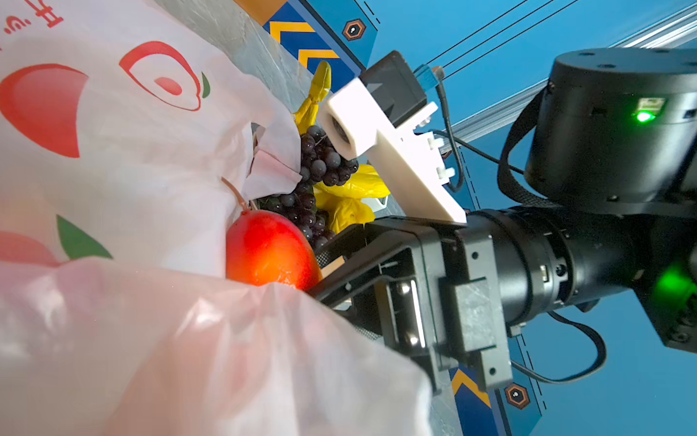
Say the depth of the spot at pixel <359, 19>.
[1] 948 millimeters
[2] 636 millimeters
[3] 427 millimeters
2
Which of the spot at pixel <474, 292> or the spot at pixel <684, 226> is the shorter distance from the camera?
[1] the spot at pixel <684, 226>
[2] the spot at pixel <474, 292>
2
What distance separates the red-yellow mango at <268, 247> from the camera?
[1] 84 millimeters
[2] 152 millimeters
2
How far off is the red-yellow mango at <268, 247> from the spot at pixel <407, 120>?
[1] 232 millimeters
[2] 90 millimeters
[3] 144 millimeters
2
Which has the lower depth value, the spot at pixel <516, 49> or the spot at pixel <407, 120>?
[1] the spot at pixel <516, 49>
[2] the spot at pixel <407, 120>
2
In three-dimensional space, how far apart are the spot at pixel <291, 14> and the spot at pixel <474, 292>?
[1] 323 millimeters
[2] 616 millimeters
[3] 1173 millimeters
2
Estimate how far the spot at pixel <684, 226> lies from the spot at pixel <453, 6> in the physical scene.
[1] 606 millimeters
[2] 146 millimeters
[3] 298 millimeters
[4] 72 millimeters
1
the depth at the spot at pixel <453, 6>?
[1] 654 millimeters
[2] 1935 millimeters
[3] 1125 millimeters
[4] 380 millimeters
1
